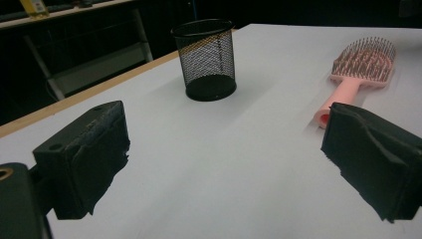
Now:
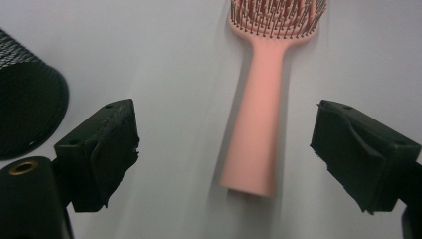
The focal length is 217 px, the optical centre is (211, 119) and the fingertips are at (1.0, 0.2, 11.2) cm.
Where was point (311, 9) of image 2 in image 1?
[381, 68]
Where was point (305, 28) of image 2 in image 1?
[376, 76]
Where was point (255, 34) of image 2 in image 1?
[344, 77]
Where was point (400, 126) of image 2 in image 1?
out of view
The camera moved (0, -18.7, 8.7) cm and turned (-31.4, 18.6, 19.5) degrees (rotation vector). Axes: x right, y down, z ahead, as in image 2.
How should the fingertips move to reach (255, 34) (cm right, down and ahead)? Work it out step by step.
Same point in image 1: (344, 77)
Lens distortion: small
Without the rotation = (344, 77) rotated by (31.4, -18.6, -19.5) degrees = (242, -104)
Parallax in y = -104 - 34 = -138 px
Pixels from centre = -104 - 119 = -223 px
Depth = (focal length * move down - pixels from centre * move ahead) / parallax = (217 * (-18.7) - (-223) * 8.7) / (-138) = (-4057.9 - (-1940.1)) / (-138) = -2117.8 / (-138) = 15.3 cm
Right of the camera = (x - centre x) * depth / focal length = (255 - 211) * 15.3 / 217 = 3.1 cm
Down from the camera = (y - centre y) * depth / focal length = (34 - 119) * 15.3 / 217 = -6.0 cm
Offset = (right, down, depth) - fingertips = (3.1, -6.0, 15.3) - (1.0, 0.2, 11.2) = (2.1, -6.2, 4.1) cm
Is that point where the fingertips would close? no
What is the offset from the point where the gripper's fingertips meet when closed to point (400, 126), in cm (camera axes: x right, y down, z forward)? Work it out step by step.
Same point in image 1: out of view, so can't triangulate
Estimated depth ≈ 14.5 cm
Right of the camera ≈ 12.8 cm
Down from the camera ≈ 0.5 cm
Offset = (right, down, depth) - fingertips = (12.8, 0.5, 14.5) - (1.0, 0.2, 11.2) = (11.8, 0.3, 3.3) cm
Is that point where the fingertips would close? no
